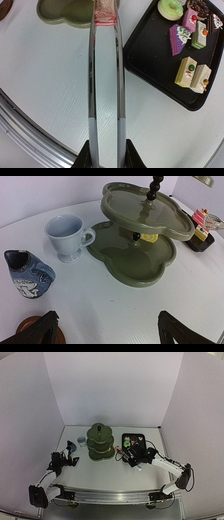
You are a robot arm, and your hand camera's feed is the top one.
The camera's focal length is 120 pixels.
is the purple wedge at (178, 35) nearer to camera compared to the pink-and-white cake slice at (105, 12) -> No
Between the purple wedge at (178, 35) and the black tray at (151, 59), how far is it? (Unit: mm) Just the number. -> 88
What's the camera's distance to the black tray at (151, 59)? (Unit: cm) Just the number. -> 26.3
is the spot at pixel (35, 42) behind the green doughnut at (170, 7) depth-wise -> Yes
